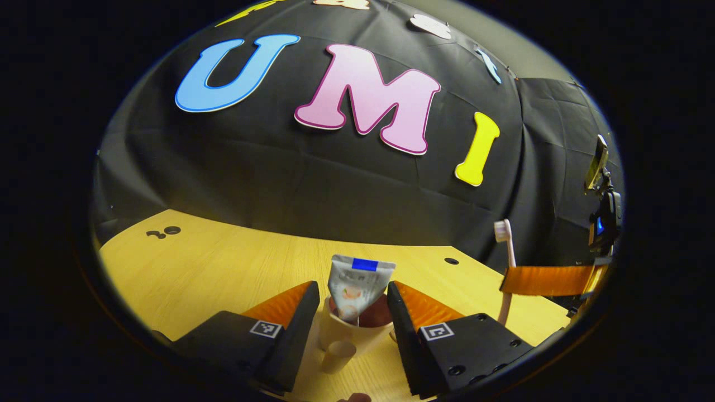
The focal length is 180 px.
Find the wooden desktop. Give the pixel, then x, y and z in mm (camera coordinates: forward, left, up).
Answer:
[223, 268], at (247, 248, -133)

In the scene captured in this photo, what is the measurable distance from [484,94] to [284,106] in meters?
0.728

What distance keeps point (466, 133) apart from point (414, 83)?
26.0cm

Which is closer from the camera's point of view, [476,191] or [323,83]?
[323,83]

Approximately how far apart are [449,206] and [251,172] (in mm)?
619

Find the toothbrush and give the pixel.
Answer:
[509,234]

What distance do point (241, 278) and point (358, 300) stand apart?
241 millimetres

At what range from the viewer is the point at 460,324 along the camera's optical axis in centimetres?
6.1

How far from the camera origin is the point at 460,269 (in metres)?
0.437

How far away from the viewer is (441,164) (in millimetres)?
491

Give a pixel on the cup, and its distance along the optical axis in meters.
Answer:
(341, 335), 0.124 meters

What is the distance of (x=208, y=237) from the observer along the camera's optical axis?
1.048ft

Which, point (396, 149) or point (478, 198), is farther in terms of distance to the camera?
point (478, 198)

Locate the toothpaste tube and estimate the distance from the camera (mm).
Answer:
(357, 285), 131 mm

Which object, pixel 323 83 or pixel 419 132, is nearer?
pixel 323 83

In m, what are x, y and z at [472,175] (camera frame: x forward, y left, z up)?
(0.541, -0.423, 0.125)

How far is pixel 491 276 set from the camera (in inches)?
15.57

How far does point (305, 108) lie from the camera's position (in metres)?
0.338

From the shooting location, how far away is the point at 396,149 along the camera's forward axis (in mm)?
436

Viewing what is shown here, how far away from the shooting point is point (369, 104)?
0.369 m

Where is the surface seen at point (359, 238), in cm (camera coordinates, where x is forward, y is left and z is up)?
(52.2, -1.0, -11.0)
